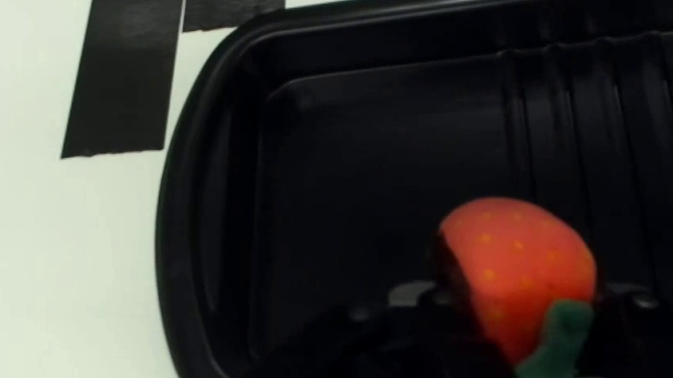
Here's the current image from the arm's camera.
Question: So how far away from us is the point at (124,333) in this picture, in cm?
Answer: 22.7cm

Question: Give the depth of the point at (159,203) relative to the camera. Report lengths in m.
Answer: 0.212m

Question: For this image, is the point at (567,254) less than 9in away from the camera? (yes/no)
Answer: yes

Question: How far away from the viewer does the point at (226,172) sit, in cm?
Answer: 21.9cm

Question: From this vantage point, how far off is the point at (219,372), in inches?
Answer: 7.2in

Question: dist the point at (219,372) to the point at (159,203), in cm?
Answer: 6.5cm

